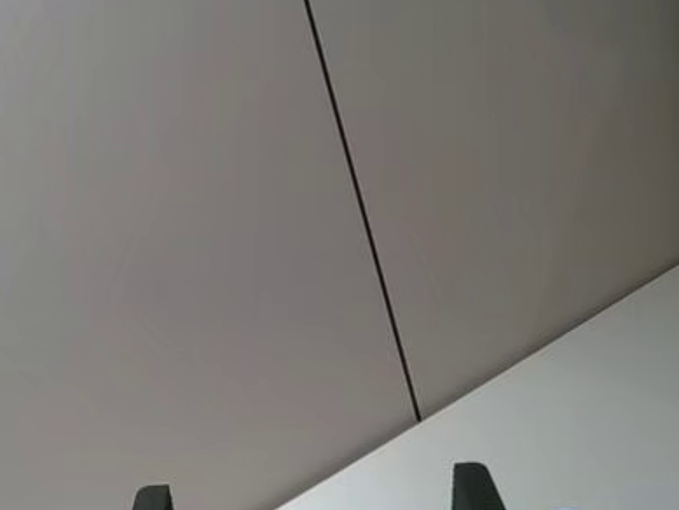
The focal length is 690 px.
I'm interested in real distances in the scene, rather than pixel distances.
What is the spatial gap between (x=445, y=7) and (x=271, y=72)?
0.167 metres

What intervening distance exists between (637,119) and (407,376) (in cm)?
35.3

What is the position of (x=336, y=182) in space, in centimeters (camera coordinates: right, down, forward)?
(-0.3, -5.7, 54.2)

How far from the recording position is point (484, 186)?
0.619 m

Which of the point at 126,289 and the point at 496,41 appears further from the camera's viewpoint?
the point at 496,41

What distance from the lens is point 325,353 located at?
1.831 ft

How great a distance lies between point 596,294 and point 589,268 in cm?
3.2

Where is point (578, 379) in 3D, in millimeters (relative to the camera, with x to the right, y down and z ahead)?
(207, 109, 611)

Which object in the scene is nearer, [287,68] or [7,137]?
[7,137]

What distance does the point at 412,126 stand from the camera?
57.1 centimetres

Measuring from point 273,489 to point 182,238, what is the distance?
220mm

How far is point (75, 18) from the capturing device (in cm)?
42.7

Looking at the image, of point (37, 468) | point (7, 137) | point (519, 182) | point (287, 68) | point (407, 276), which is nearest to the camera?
point (7, 137)

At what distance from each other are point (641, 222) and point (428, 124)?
0.296 metres

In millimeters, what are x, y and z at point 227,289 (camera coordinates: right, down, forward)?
(-83, 25, 506)

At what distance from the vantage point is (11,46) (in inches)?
16.10

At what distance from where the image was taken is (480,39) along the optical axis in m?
0.593

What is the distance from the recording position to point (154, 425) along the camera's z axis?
49.1 cm

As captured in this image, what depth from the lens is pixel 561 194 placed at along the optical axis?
0.669 meters

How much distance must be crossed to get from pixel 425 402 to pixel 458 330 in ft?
0.232

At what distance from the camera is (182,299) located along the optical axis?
48.9cm

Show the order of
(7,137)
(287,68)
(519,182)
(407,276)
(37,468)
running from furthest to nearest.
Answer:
(519,182), (407,276), (287,68), (37,468), (7,137)

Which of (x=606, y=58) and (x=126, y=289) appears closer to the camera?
(x=126, y=289)
